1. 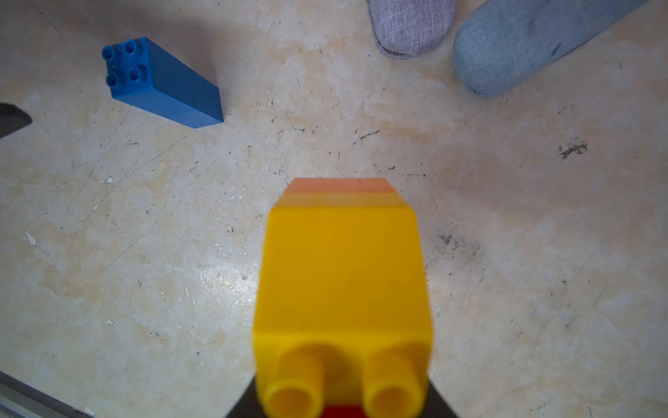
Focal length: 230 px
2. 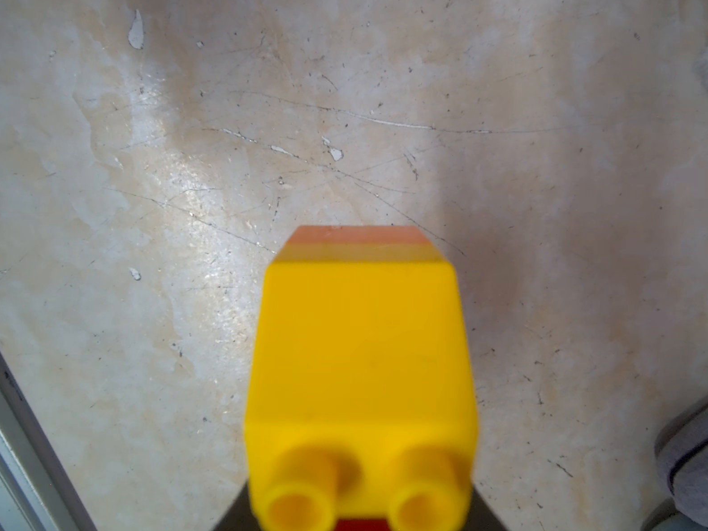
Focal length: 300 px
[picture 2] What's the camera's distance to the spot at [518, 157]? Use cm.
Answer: Roughly 17.6 cm
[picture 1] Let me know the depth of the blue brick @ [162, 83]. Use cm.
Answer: Roughly 16.1 cm
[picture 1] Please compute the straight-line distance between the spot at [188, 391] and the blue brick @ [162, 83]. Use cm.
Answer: Roughly 27.8 cm
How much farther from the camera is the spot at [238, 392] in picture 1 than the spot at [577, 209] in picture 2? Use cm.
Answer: 5.6 cm
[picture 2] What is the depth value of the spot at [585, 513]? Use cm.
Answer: Roughly 24.1 cm
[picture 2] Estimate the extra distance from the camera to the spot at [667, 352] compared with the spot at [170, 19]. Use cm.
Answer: Roughly 5.3 cm
